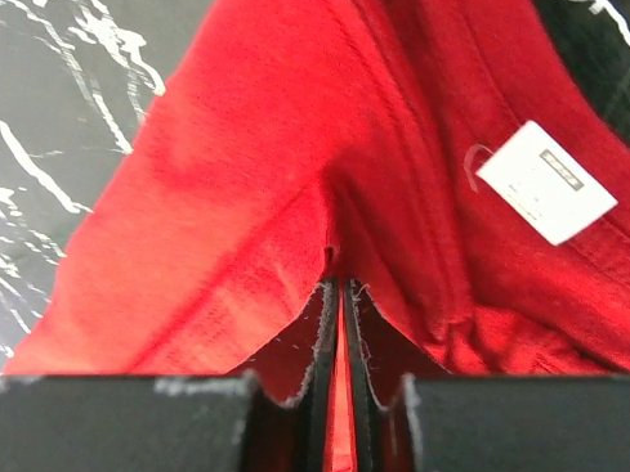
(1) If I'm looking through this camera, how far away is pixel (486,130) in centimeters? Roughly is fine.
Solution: 12
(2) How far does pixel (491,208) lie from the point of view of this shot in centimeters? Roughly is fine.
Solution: 13
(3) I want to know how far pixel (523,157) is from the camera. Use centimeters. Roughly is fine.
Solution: 11
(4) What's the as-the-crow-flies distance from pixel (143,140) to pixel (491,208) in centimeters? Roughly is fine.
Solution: 11
